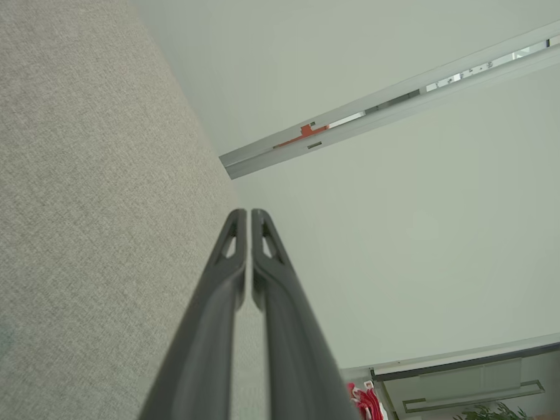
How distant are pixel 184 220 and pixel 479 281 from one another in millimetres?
971

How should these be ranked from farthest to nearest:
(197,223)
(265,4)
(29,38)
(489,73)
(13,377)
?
(489,73)
(265,4)
(197,223)
(29,38)
(13,377)

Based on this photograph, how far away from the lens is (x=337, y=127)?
72.8cm

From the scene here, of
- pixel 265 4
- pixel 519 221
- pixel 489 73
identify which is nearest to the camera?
pixel 265 4

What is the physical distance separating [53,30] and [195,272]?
21.8 centimetres

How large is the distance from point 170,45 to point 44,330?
656 mm

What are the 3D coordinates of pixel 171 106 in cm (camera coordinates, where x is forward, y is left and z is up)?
(32.7, 12.2, 11.7)

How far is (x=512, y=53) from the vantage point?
635mm

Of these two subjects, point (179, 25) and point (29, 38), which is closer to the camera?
point (29, 38)

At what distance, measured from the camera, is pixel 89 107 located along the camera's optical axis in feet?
0.663

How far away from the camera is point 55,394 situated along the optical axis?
13.3 cm

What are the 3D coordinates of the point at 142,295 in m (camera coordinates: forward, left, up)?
(0.201, 0.095, -0.060)

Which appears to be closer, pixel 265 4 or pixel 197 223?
pixel 197 223

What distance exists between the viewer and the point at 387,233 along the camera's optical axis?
876 mm

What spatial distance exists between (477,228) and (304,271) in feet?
1.540

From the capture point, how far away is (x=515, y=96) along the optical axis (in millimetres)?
684

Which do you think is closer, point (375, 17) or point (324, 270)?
point (375, 17)

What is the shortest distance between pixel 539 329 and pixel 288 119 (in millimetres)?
1051

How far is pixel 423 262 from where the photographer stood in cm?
92.5

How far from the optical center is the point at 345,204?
2.730 ft

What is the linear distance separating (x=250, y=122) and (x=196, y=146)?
0.390 metres

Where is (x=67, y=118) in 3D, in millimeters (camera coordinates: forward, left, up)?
(182, 140, 61)

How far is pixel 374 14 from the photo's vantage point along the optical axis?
1.989ft
